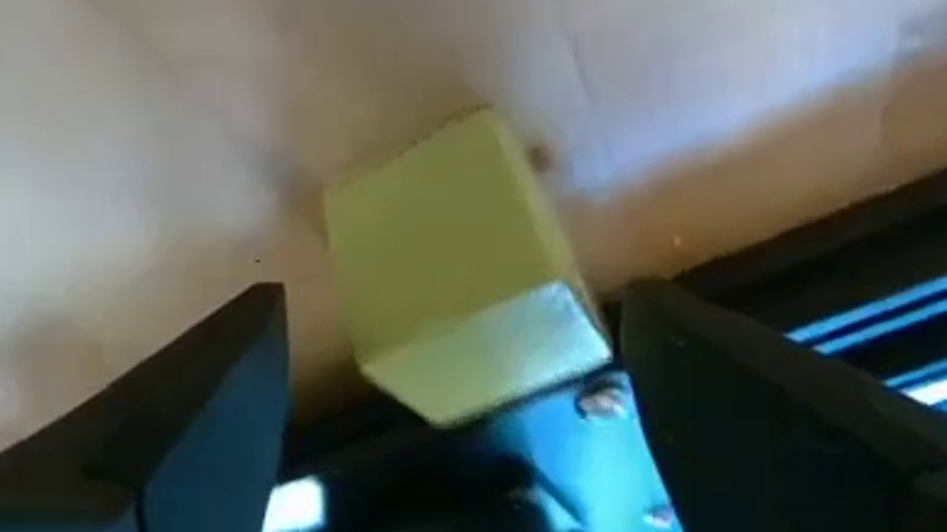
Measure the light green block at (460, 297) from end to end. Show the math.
Real size ≈ 3.8 cm
Endpoints: (401, 156), (504, 403)
Apparent size = √((504 − 401)² + (403 − 156)²) = 268 px
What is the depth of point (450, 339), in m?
0.102
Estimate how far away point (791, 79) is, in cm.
12.0
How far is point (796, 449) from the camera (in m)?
0.069
